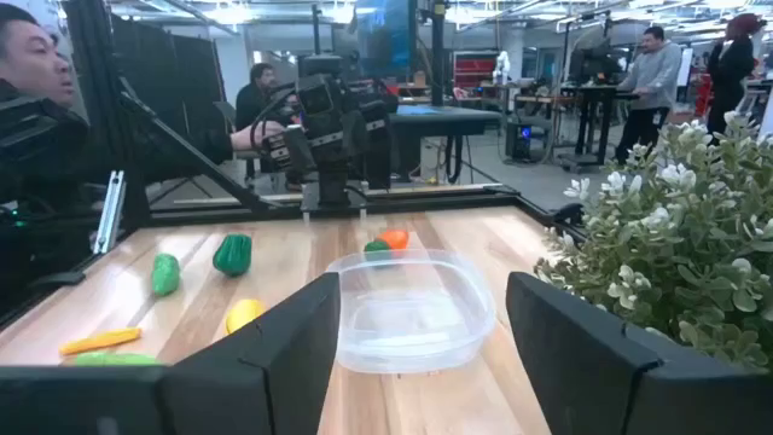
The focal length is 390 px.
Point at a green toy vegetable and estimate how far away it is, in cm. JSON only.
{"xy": [232, 259], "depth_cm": 51.7}
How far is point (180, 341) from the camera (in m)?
0.398
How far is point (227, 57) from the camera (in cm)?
415.0
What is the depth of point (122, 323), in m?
0.430
